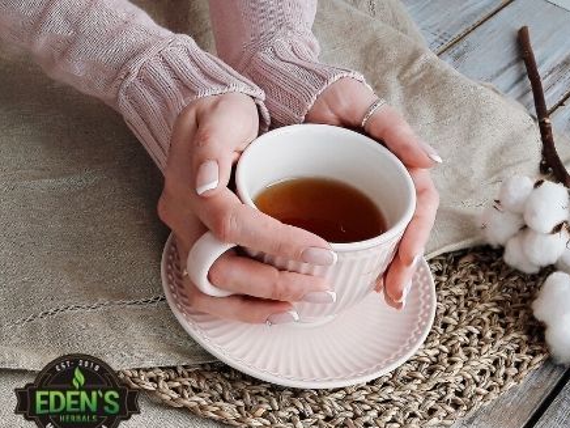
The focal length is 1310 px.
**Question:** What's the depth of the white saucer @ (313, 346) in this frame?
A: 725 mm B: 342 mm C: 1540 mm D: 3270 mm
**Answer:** A

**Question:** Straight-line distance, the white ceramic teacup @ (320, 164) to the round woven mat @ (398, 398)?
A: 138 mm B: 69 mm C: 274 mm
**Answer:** A

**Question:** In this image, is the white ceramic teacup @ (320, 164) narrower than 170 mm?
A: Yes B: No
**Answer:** A

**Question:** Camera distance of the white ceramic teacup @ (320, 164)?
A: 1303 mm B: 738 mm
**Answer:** B

